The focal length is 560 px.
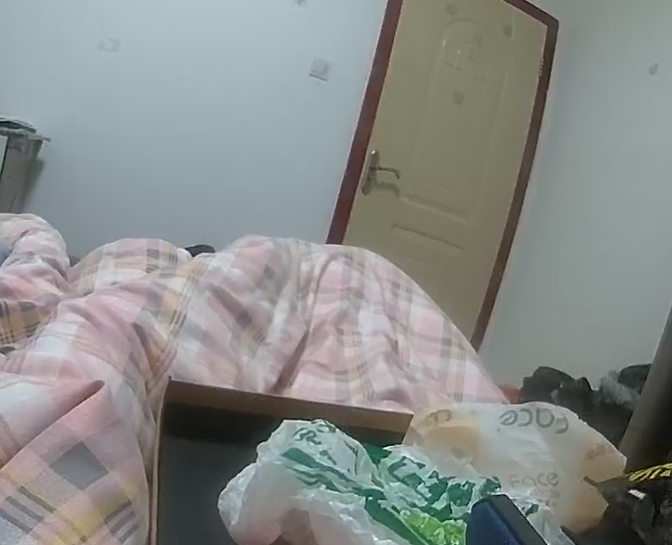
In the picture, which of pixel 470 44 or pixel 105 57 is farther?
pixel 470 44

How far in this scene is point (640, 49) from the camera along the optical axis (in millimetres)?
2004

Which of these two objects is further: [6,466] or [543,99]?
[543,99]

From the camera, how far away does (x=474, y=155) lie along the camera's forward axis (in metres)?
2.46

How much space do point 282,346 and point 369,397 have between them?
0.320ft

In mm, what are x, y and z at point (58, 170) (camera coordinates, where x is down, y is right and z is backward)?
(-416, -1041, -1913)

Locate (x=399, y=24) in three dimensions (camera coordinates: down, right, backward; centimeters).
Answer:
(-107.3, 30.9, -223.9)

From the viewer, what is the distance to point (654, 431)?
1.15m

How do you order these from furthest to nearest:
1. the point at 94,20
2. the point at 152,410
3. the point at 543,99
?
1. the point at 543,99
2. the point at 94,20
3. the point at 152,410

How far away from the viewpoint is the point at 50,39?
1.81m

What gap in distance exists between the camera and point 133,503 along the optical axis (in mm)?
159

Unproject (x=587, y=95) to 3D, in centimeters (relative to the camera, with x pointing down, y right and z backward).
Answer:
(-82.7, 118.6, -229.7)

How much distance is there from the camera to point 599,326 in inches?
78.60

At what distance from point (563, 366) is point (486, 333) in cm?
57.1

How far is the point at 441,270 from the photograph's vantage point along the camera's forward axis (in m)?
2.52

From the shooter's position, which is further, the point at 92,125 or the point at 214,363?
the point at 92,125

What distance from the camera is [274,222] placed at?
224.0 cm

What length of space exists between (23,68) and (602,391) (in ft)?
7.35

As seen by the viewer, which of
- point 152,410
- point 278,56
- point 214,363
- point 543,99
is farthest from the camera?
point 543,99

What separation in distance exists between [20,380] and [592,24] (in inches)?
111.35

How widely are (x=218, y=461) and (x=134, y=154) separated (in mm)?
1937

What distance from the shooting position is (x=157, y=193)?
6.769ft

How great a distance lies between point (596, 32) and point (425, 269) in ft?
4.75
